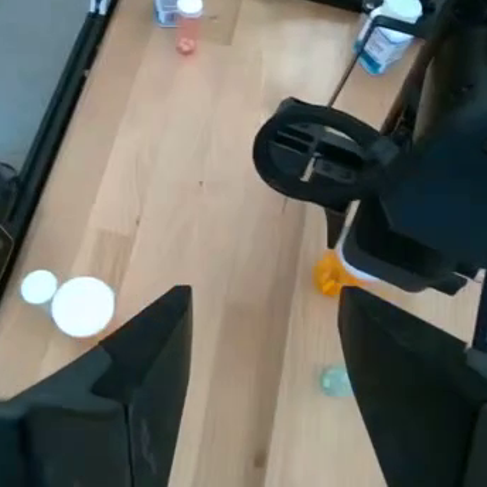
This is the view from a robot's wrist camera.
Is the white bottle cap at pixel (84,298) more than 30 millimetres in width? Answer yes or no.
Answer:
yes
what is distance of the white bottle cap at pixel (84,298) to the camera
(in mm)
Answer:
~344 millimetres
